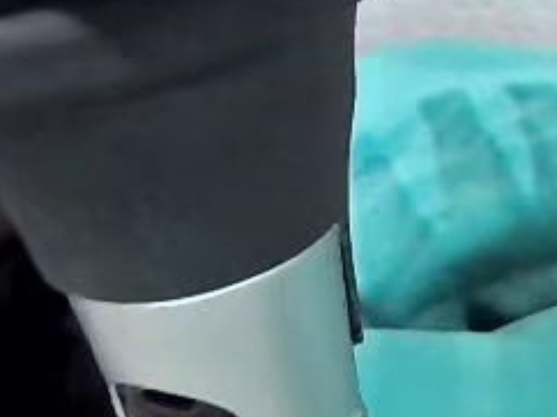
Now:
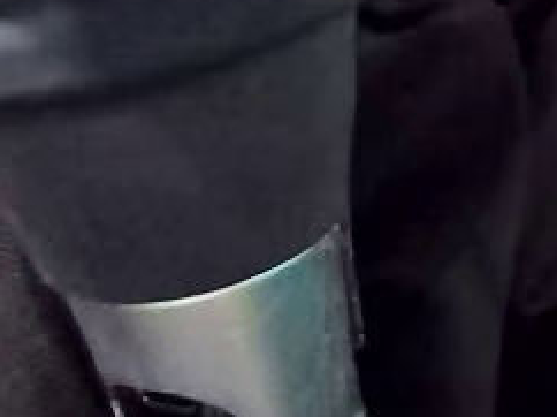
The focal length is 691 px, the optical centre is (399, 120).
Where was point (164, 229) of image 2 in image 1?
on the gripper
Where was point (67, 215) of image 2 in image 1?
on the gripper
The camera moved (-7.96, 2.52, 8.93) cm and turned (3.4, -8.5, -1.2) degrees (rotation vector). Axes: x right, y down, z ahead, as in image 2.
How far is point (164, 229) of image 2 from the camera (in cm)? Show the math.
Match in image 1: it moves with the camera, so can't triangulate
Estimated depth ≈ 5.7 cm
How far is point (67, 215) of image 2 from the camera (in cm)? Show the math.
Match in image 1: it moves with the camera, so can't triangulate
Estimated depth ≈ 5.6 cm
